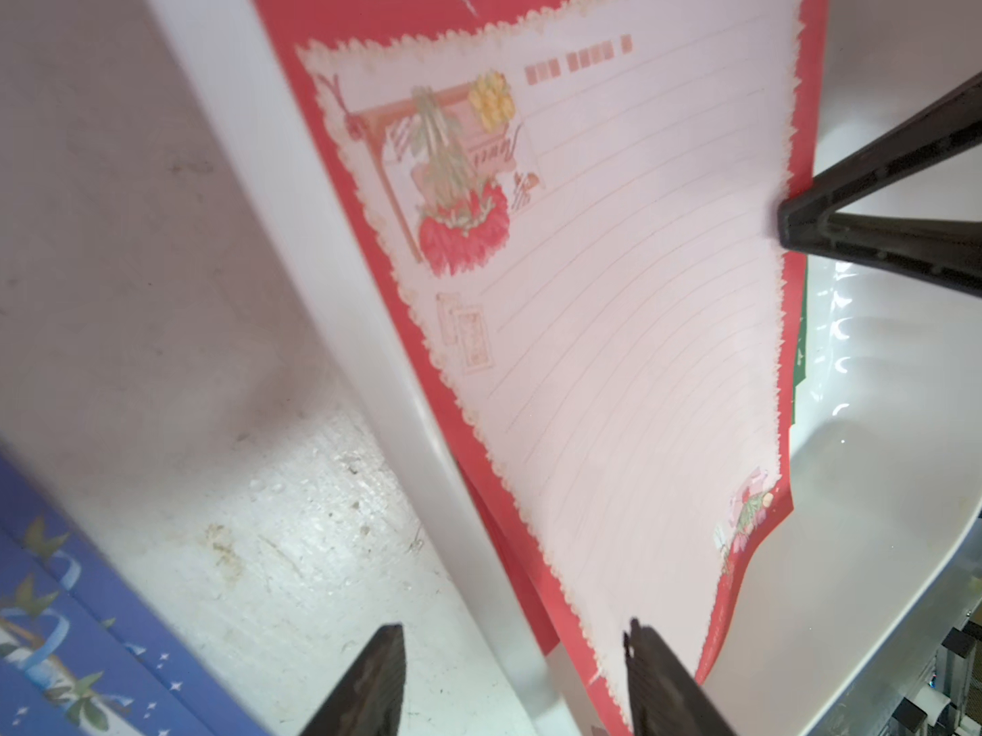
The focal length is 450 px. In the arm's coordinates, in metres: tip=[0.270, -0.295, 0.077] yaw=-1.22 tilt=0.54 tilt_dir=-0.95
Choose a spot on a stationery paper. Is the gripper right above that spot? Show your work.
Stationery paper: pixel (566, 155)
Going straight down, the gripper lands at: (513, 653)
Gap right in the image ≈ 0.042 m
Gap up in the image ≈ 0.097 m
Image right, in the arm's axes = (cos(yaw), sin(yaw)) = (cos(-1.22), sin(-1.22)) = (0.344, -0.939)
Image up, in the arm's axes = (-sin(yaw), cos(yaw)) = (0.939, 0.344)
Move = gap right × image right + gap up × image up = 0.042 × (0.344, -0.939) + 0.097 × (0.939, 0.344) = (0.106, -0.006) m
Target = tip + move = (0.270, -0.295) + (0.106, -0.006) = (0.376, -0.301) m
Length of the move = √(0.106² + (-0.006)²) = 0.106 m
Lined up (within 0.02 m)? 0.106 ≥ 0.02, so no
